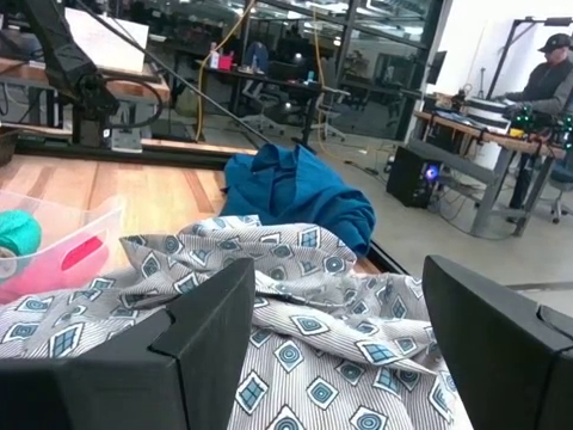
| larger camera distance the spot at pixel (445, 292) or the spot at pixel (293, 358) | The spot at pixel (293, 358) |
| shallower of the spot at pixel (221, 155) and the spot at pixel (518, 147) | The spot at pixel (221, 155) |
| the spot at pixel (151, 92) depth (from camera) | 164 cm |
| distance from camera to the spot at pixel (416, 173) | 333 cm |
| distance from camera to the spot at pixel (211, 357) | 7 cm |
